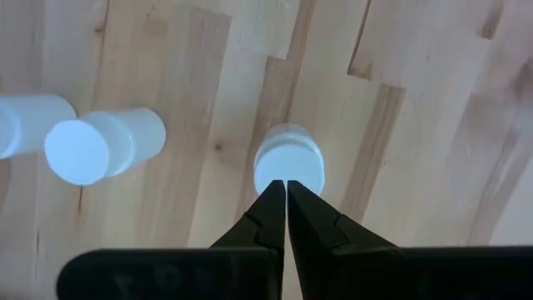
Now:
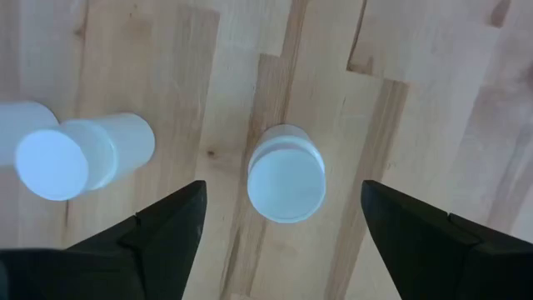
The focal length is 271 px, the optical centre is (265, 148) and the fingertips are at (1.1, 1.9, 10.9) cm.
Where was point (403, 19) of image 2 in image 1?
[401, 29]
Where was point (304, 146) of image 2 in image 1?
[306, 143]
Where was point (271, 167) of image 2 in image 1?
[276, 161]
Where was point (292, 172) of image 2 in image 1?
[295, 166]
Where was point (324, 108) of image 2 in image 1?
[325, 108]
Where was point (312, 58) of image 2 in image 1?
[316, 62]
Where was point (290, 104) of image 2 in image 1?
[293, 104]
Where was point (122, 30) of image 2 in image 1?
[140, 29]
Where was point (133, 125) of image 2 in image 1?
[147, 119]
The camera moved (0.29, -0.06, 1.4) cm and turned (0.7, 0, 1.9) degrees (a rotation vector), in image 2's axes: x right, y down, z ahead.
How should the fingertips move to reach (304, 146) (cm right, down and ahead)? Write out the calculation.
Same point in image 1: (306, 143)
Lens distortion: small
Corrected for the turn = (306, 143) rotated by (-0.7, 0, -1.9) degrees = (306, 145)
Shift in x = 306 − 304 = 2 px, too small to triangulate
Depth by eye ≈ 12.6 cm
Right of the camera = (x − centre x) × depth ÷ focal length = (304 − 265) × 12.6 ÷ 271 = 1.8 cm
Down from the camera = (y − centre y) × depth ÷ focal length = (146 − 148) × 12.6 ÷ 271 = -0.1 cm
Offset = (right, down, depth) − fingertips = (1.8, -0.1, 12.6) − (1.1, 1.9, 10.9) = (0.7, -2.0, 1.7) cm
Between the fingers? no
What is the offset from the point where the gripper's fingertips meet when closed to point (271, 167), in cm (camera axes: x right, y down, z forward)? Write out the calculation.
Same point in image 1: (276, 161)
Lens distortion: small
Corrected for the turn = (276, 161) rotated by (-0.7, 0, -1.9) degrees = (276, 164)
Shift in x = 276 − 271 = 5 px, too small to triangulate
Depth by eye ≈ 11.7 cm
Right of the camera = (x − centre x) × depth ÷ focal length = (271 − 265) × 11.7 ÷ 271 = 0.3 cm
Down from the camera = (y − centre y) × depth ÷ focal length = (167 − 148) × 11.7 ÷ 271 = 0.8 cm
Offset = (right, down, depth) − fingertips = (0.3, 0.8, 11.7) − (1.1, 1.9, 10.9) = (-0.8, -1.1, 0.8) cm
Between the fingers? maybe
